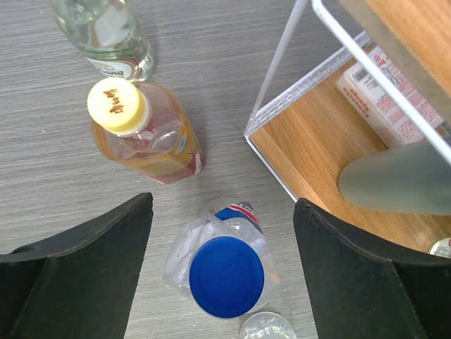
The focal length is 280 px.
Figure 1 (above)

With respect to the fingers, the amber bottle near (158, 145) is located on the left.
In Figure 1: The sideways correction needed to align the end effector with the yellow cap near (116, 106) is 5.9 cm to the left.
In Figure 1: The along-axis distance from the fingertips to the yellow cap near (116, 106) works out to 4.2 cm.
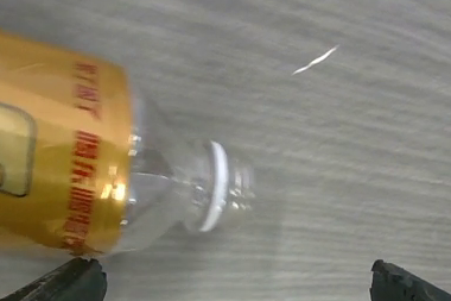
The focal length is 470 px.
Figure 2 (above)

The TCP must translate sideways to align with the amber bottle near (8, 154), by 4.9 cm to the left.
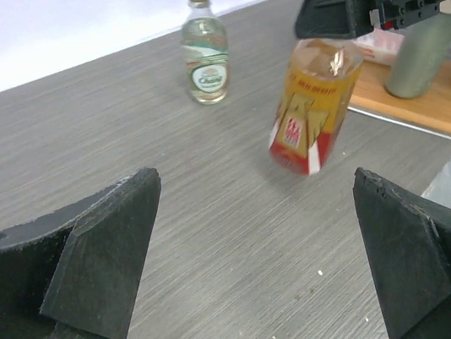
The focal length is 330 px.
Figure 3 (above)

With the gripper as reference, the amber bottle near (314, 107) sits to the right.
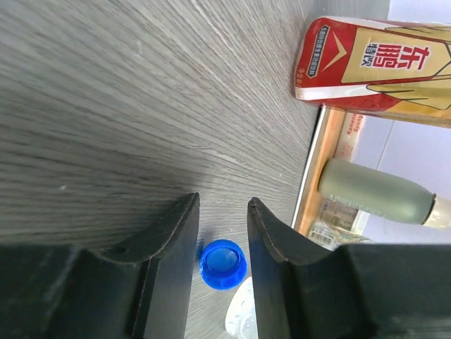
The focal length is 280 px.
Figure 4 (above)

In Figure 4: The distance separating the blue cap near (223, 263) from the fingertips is 5.3 cm.
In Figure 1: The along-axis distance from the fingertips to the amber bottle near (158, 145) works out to 5.1 cm.
